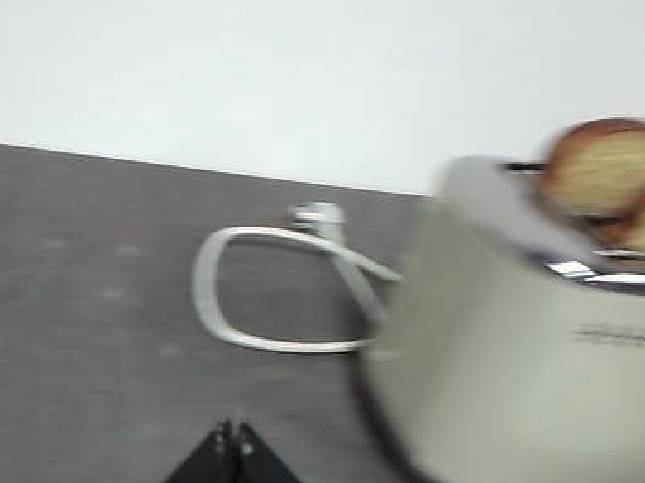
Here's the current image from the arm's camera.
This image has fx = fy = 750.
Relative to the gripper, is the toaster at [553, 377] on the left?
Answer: No
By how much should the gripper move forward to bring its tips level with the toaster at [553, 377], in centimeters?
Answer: The toaster at [553, 377]: 25.3 cm.
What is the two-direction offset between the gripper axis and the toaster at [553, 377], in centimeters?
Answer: Move the gripper 17.5 cm right and 11.3 cm down.
